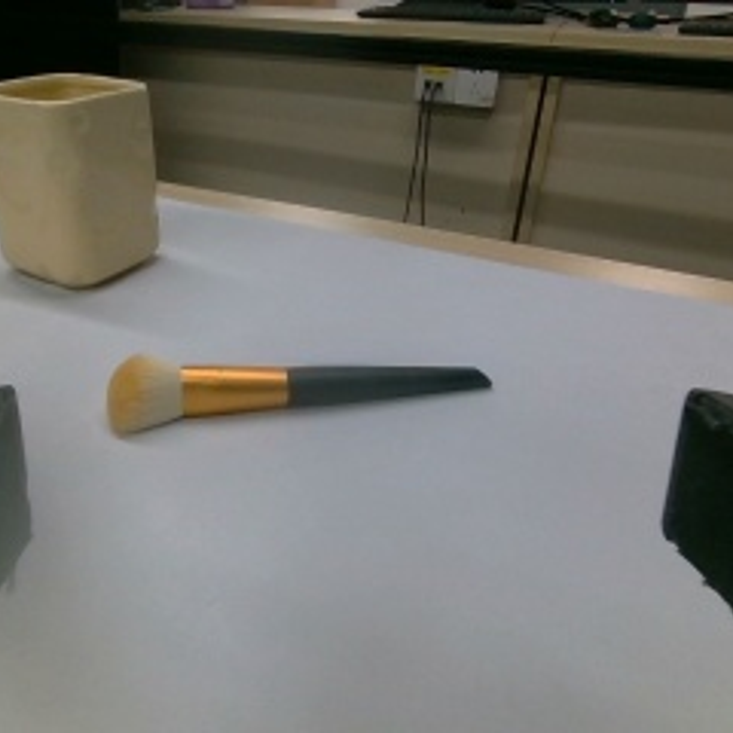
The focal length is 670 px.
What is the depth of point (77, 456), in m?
0.27
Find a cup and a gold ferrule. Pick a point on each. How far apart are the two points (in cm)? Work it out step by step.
Cup: pixel (59, 123), depth ≈ 34.5 cm
Gold ferrule: pixel (227, 389), depth ≈ 28.6 cm
Offset across the image ≈ 16.5 cm
Depth offset = 34.5 − 28.6 = 5.9 cm
Total distance = √(offset across the image² + depth offset²) = √(16.5² + 5.9²) = 17.5 cm
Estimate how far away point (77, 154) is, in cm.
35.7
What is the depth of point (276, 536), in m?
0.23
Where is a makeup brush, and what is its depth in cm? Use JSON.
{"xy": [160, 392], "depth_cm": 27.6}
